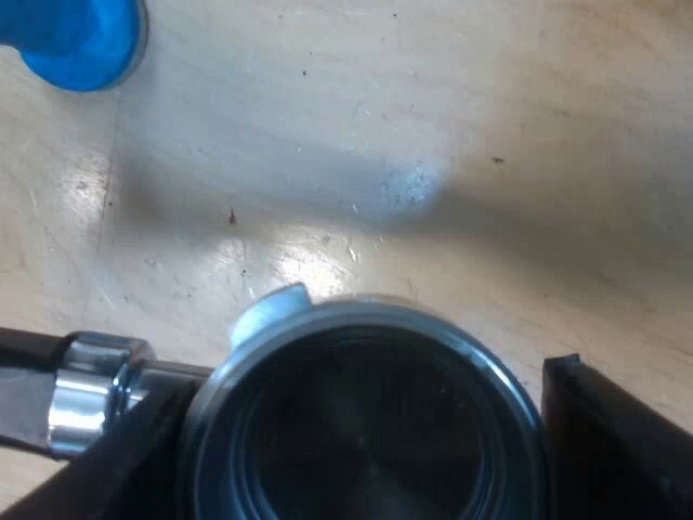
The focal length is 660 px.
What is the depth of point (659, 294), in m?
0.228
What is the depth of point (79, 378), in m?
0.132
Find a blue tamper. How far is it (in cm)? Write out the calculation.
Position in the image: (81, 38)
Endpoints: (8, 46), (145, 46)
Span in pixels = 145 − 8 = 137 px
Actual span ≈ 4.8 cm
Depth = focal length × actual span ÷ span in pixels = 660 × 4.8 ÷ 137 = 23.1 cm
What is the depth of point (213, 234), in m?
0.260
